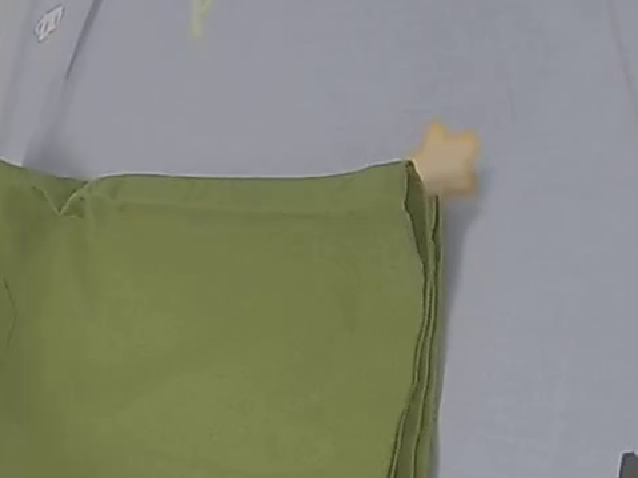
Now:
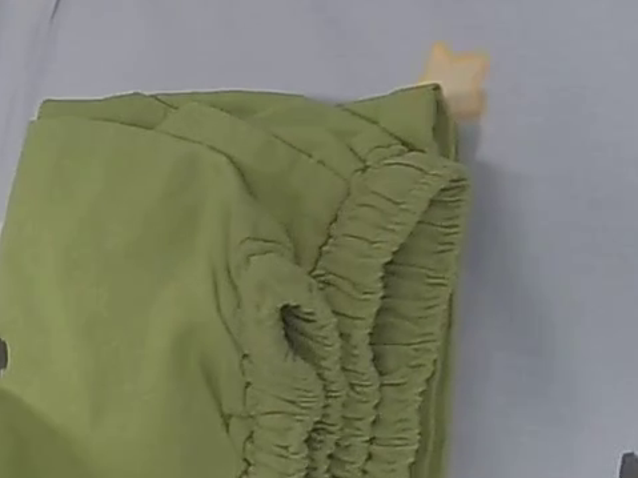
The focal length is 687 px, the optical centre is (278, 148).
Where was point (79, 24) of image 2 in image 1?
[97, 81]
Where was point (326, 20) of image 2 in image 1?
[335, 89]
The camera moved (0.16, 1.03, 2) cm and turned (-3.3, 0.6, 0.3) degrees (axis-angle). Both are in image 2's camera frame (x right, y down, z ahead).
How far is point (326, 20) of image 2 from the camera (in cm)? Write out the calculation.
Same point in image 1: (335, 89)
Lens distortion: small
Corrected for the turn = (335, 89) rotated by (3.3, -0.6, -0.3) degrees = (328, 49)
Shift in y = 49 - 20 = 29 px
Pixels from centre = 49 - 148 = -99 px
Depth = (focal length * move down - pixels from centre * move ahead) / shift = (687 * 1.03 - (-99) * 2) / 29 = (707.61 - (-198)) / 29 = 905.61 / 29 = 31.2 cm
